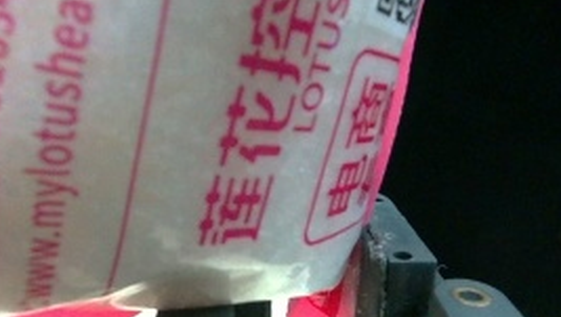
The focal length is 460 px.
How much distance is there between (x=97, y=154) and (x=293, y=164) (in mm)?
25

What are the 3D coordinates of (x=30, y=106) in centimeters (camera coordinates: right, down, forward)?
(-2.7, -0.6, 4.9)

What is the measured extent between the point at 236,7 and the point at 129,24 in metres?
0.012

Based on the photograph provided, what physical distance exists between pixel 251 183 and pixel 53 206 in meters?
0.025

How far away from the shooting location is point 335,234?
7.3 centimetres

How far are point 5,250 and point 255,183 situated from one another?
32mm

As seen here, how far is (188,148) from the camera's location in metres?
0.056

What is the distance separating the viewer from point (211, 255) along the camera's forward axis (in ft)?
0.207

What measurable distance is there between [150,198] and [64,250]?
0.042 ft

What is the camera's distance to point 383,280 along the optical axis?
73 millimetres

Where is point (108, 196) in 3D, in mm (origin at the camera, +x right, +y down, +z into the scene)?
(-21, 5, 55)

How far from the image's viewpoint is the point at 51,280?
57 mm

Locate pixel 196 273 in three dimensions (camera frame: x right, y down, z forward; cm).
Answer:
(-1.2, 1.6, 6.4)

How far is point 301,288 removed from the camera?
0.074 metres

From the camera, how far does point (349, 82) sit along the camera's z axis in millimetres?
63

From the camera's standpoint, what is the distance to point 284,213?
2.59 inches

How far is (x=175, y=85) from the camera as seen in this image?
0.173 feet
